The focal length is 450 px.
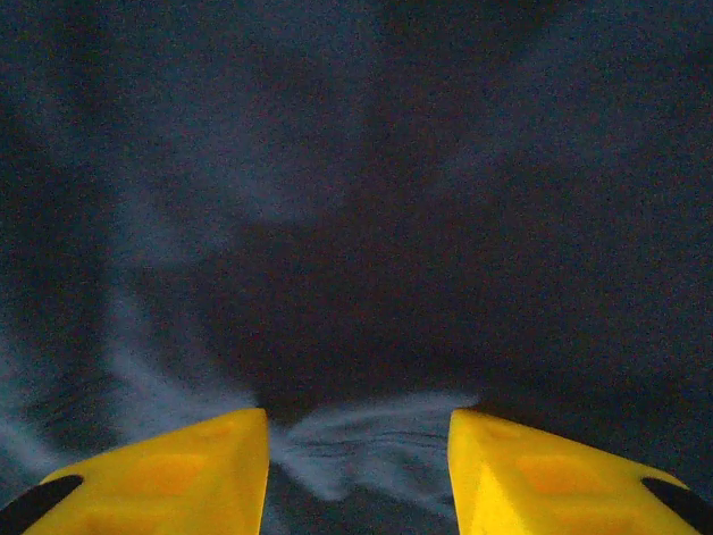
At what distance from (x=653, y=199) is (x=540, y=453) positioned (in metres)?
0.047

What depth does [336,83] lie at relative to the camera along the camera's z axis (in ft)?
0.260

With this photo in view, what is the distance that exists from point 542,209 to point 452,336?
3.1cm

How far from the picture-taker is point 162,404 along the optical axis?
0.382 ft

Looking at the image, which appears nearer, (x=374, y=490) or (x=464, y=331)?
(x=464, y=331)

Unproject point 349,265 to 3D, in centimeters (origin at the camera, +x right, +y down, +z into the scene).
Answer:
(-0.1, 0.0, 9.1)

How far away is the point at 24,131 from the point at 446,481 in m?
0.121

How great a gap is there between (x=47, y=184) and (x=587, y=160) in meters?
0.108

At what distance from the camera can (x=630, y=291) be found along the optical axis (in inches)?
3.23

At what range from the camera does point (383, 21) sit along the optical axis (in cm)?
7.4

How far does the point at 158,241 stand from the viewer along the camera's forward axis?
0.097 metres

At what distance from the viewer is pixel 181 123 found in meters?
0.086

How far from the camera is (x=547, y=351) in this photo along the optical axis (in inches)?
3.54

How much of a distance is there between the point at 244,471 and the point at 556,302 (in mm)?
65

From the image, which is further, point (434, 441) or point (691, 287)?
point (434, 441)

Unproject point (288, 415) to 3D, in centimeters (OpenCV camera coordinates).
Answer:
(-1.6, 3.5, 10.7)

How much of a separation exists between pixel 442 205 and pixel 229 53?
48 mm

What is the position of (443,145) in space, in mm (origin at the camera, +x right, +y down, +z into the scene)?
(16, -22, 80)

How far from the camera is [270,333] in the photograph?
3.91 inches

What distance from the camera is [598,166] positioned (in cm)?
7.5

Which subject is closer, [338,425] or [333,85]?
[333,85]
